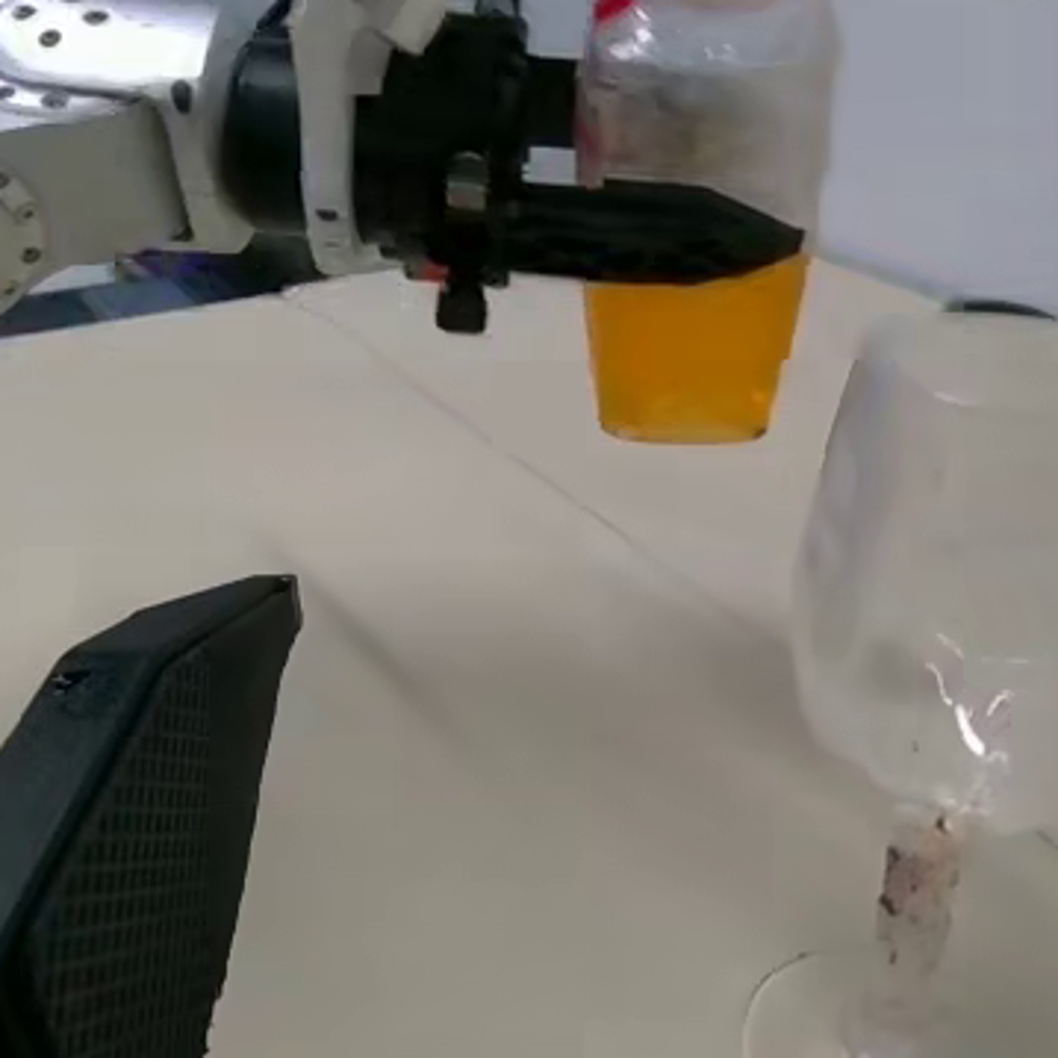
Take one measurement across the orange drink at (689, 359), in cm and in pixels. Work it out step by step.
Real span ≈ 5.4 cm
Opposite edges: (592, 373), (791, 345)
Span in pixels = √((791 - 592)² + (373 - 345)²) = 201 px
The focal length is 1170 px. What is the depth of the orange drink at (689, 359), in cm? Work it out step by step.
Depth = focal length · real span / span in pixels = 1170 · 5.4 / 201 = 31.4 cm
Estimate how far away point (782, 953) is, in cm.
29.3
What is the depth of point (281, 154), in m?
0.272
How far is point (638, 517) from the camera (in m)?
0.496
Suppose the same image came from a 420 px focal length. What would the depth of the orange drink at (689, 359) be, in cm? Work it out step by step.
Depth = focal length · real span / span in pixels = 420 · 5.4 / 201 = 11.3 cm
